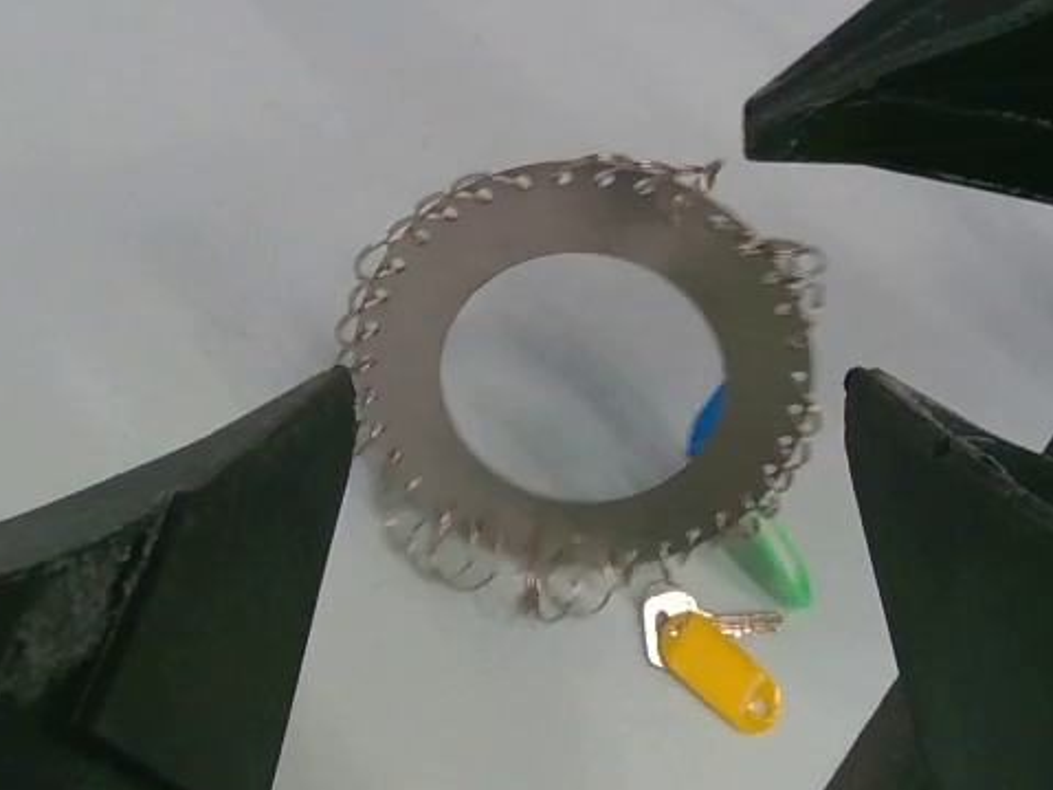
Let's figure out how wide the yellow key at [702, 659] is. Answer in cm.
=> 2.1 cm
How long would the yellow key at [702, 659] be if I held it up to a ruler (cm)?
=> 5.0 cm
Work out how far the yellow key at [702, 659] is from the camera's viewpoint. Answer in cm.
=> 29.3 cm
